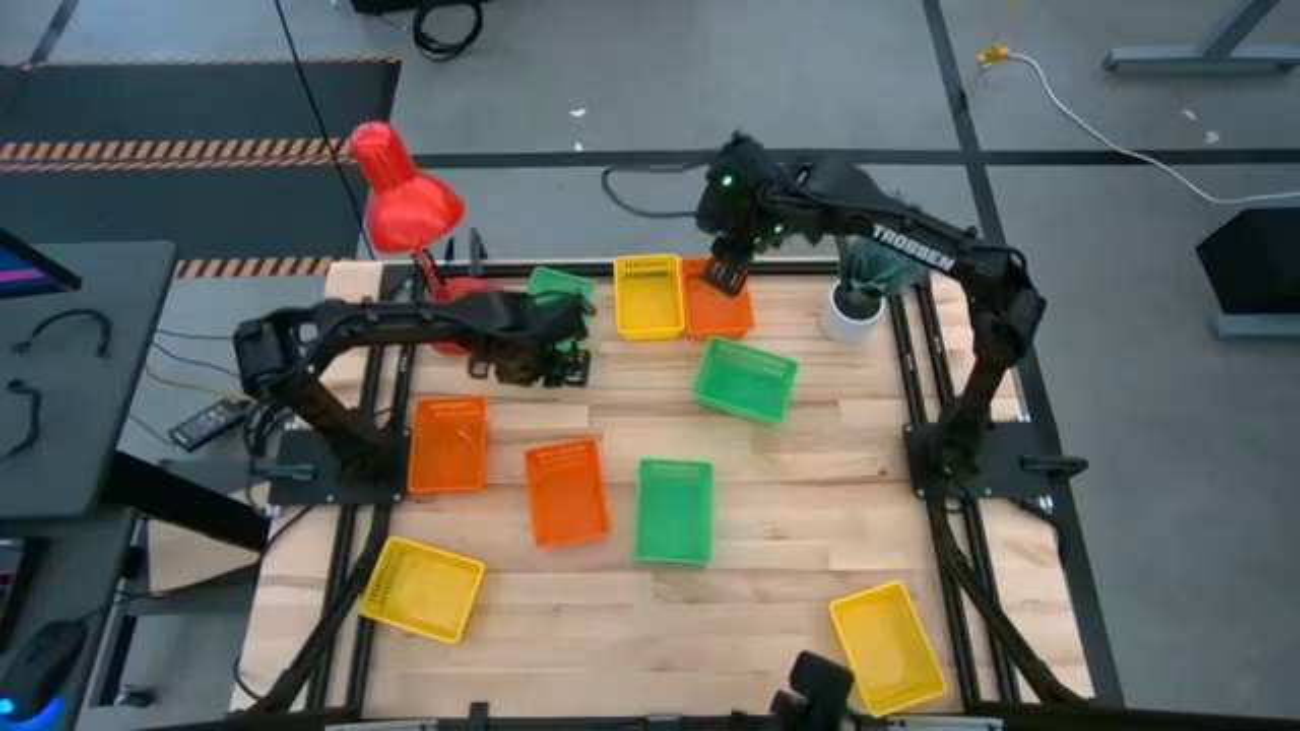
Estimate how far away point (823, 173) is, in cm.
69.5
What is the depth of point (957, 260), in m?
0.668
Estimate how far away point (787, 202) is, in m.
0.709
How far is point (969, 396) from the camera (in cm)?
84.0
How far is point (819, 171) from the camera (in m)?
0.699
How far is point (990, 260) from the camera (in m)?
0.660
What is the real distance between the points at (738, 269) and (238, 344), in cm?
58.7
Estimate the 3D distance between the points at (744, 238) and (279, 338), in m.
0.557
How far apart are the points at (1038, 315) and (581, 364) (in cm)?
58.1
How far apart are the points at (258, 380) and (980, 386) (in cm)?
83.4
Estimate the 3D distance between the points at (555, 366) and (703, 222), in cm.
31.1
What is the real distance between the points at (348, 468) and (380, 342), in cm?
28.2
